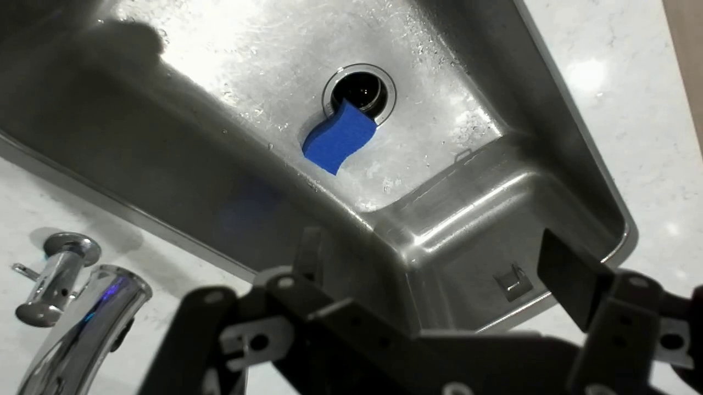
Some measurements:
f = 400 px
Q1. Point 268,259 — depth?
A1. 55.2 centimetres

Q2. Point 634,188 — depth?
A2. 50.8 centimetres

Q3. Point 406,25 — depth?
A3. 57.0 centimetres

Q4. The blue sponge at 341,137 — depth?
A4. 64.5 centimetres

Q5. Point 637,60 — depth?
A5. 38.7 centimetres

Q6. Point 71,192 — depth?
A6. 37.6 centimetres

